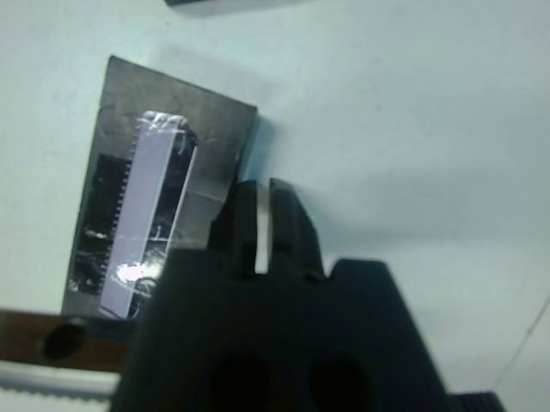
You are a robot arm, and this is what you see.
> i need the depth for the lid at (163, 193)
Answer in cm. Round it.
roughly 10 cm
> i need the depth for point (141, 51)
Answer in cm. Round it.
roughly 10 cm
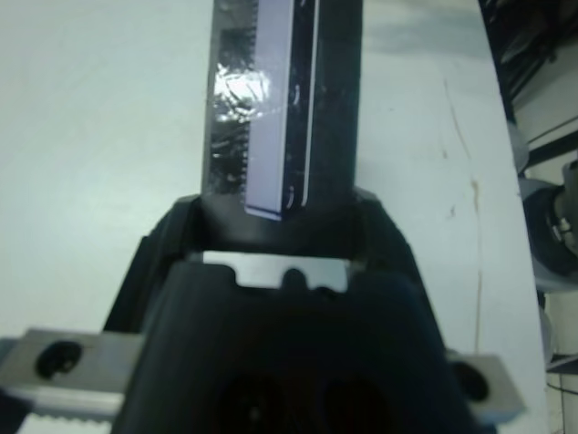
> i need the depth for the lid at (280, 99)
Answer in cm. Round it.
roughly 10 cm
> i need the depth for point (290, 61)
Answer in cm. Round it.
roughly 9 cm
